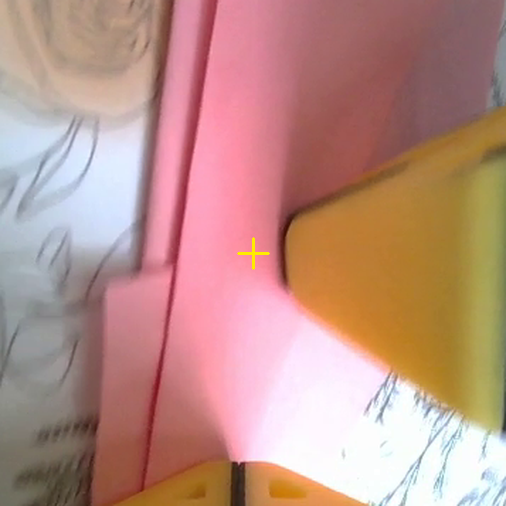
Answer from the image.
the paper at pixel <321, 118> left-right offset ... 1.4 cm to the right
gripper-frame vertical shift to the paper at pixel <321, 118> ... 5.7 cm up
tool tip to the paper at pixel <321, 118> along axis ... 2.7 cm
